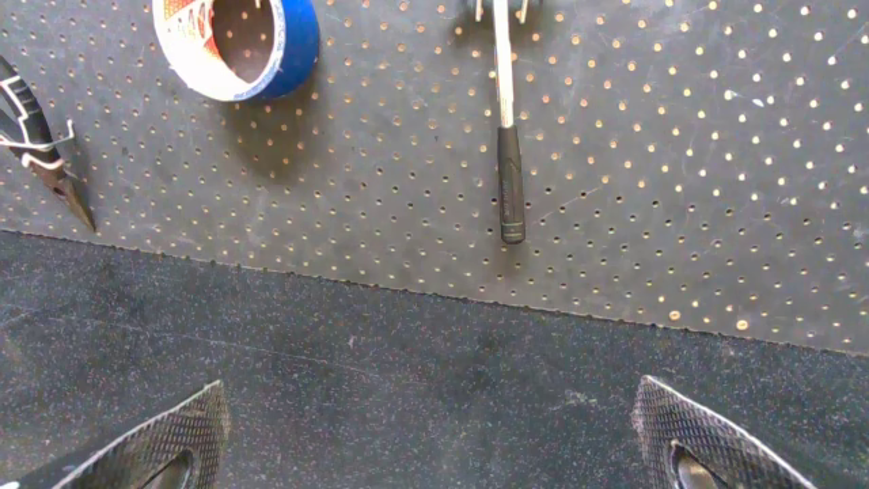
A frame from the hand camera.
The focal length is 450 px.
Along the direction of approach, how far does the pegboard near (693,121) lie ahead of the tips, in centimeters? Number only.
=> 23.0
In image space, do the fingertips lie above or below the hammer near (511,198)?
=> Below
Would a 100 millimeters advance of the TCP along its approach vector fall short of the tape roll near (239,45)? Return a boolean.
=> True
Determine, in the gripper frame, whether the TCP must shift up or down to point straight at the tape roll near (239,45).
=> up
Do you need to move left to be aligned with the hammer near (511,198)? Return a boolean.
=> False
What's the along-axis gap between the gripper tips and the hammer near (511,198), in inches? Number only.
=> 9.4
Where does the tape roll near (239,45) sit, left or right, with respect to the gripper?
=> left
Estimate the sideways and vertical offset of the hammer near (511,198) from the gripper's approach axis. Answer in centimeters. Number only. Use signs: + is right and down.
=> 5.4, 5.1
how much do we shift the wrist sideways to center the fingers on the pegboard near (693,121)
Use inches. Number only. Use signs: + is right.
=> 6.7
